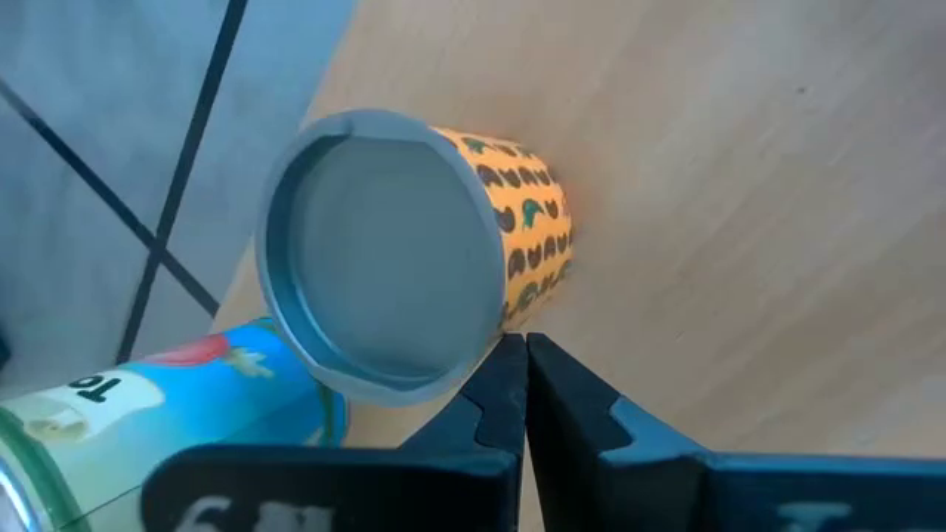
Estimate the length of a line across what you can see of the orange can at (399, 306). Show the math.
Physical size: about 6.7 cm
Opposite edges: (376, 402), (443, 129)
Apparent size = sqrt((443 - 376)^2 + (402 - 129)^2) = 281 px
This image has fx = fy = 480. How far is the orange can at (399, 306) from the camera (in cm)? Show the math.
Distance from the camera = focal length * physical size / apparent size = 480 * 6.7 / 281 = 11.4 cm
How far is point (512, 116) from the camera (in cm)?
14.0
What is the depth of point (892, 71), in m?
0.102
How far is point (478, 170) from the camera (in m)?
0.098
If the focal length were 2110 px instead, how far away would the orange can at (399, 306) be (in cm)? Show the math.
Distance from the camera = focal length * physical size / apparent size = 2110 * 6.7 / 281 = 50.3 cm
